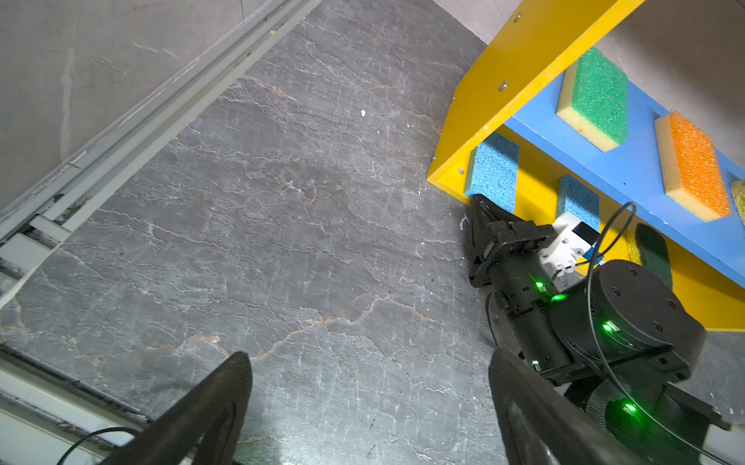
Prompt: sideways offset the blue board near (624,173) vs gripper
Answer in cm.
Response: 28.0 to the right

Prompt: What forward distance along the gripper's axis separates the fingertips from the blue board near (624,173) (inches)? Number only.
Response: 8.3

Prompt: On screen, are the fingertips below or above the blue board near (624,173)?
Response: below

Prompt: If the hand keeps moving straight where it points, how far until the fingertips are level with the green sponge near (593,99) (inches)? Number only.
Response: 9.0

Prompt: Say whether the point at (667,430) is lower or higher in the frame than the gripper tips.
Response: lower

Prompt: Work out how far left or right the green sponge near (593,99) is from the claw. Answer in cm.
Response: 23.3 to the right

